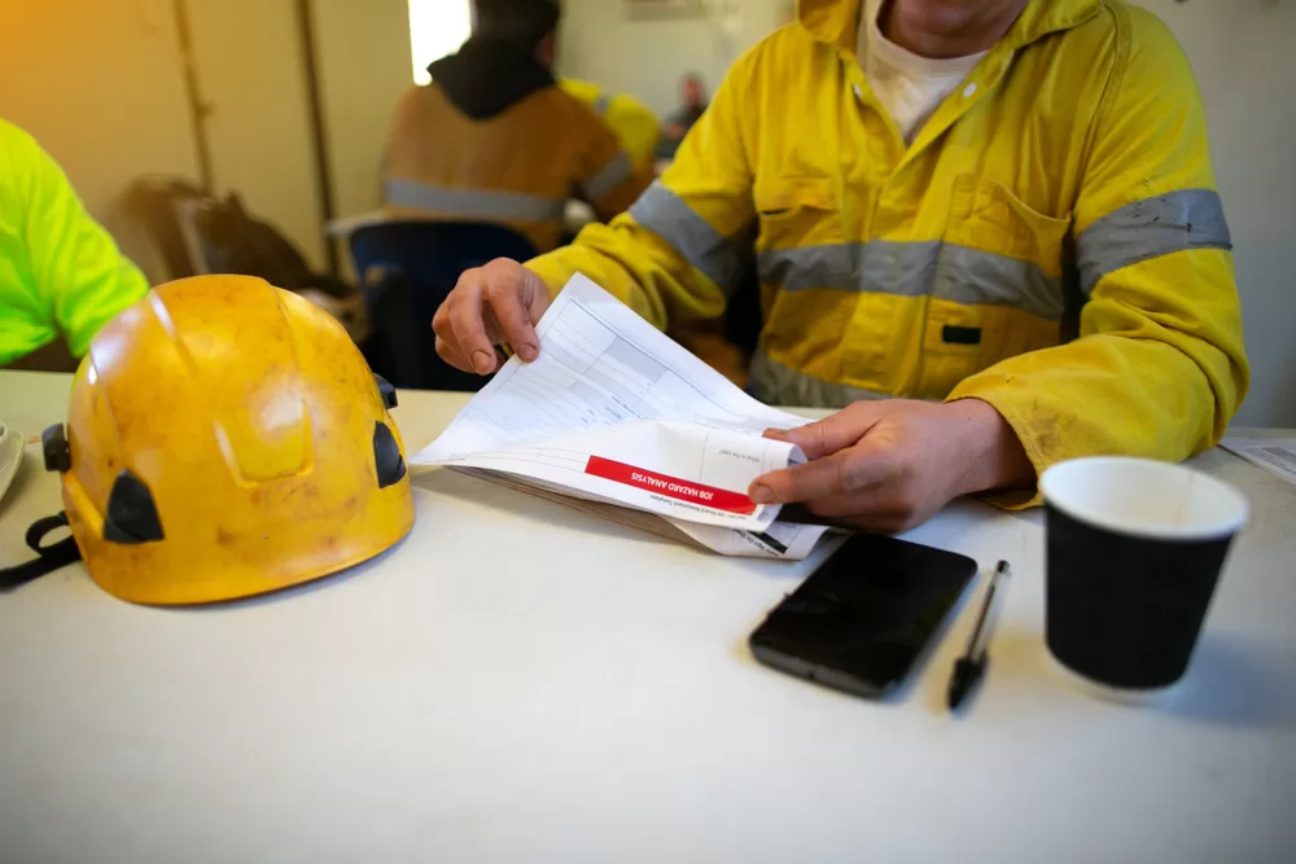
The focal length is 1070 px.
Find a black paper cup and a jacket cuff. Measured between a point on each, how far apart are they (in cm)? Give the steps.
Black paper cup: at (1133, 568), depth ≈ 43.9 cm
Jacket cuff: at (1025, 434), depth ≈ 62.6 cm
Offset across the image ≈ 5.8 cm
Depth offset = 62.6 - 43.9 = 18.7 cm
Straight-line distance = sqrt(offset across the image^2 + depth offset^2) = sqrt(5.8^2 + 18.7^2) = 19.6 cm
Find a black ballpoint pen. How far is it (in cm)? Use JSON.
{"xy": [977, 644], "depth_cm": 50.9}
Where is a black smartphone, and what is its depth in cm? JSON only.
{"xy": [865, 614], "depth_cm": 52.3}
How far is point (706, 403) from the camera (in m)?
0.72
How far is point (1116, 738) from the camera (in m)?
0.46
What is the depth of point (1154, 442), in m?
0.66
